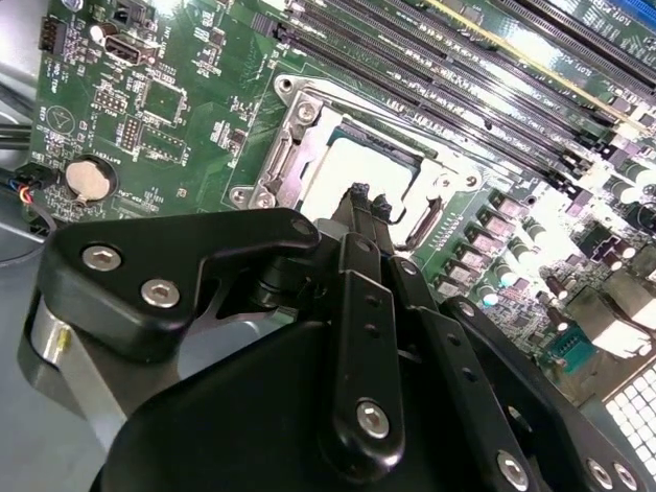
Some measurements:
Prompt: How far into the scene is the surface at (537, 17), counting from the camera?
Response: About 15.6 centimetres.

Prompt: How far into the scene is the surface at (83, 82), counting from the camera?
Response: About 17.5 centimetres.

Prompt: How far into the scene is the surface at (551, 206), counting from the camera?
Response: About 19.8 centimetres.

